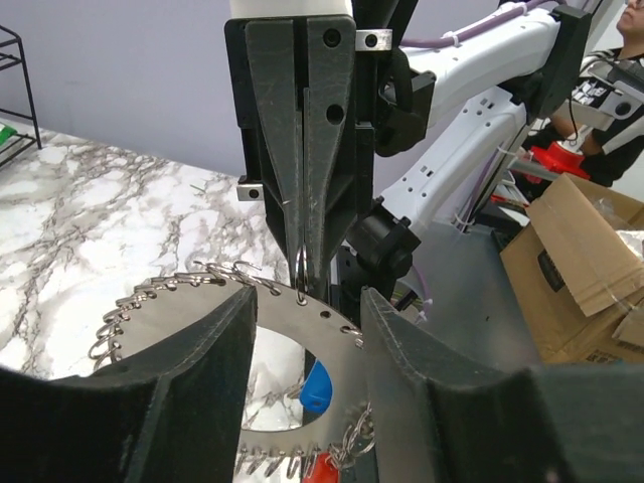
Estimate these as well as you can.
- is the surface at <71, 53> further away than 0.3 m from cam
Format: JSON
- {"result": true}
- Which of the surface at <29, 299> and the surface at <163, 132> is at the front, depth-wise? Format: JSON
- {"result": "surface at <29, 299>"}
- How far back from the lens is the surface at <395, 90>? (in meters) Roughly is fine. Format: JSON
- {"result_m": 0.30}
- What's the camera depth reading for the surface at <601, 66>? (in meters) Roughly is fine. Format: JSON
- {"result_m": 0.63}
